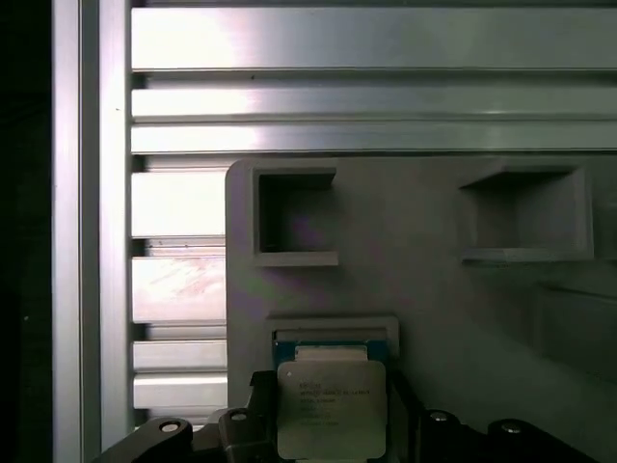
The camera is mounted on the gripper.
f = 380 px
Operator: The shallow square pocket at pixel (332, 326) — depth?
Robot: approx. 164 millimetres
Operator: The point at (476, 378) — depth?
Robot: approx. 176 millimetres
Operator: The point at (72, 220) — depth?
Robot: approx. 179 millimetres
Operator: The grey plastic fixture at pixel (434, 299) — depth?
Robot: approx. 176 millimetres
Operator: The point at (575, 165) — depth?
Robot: approx. 139 millimetres
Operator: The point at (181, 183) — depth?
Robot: approx. 182 millimetres
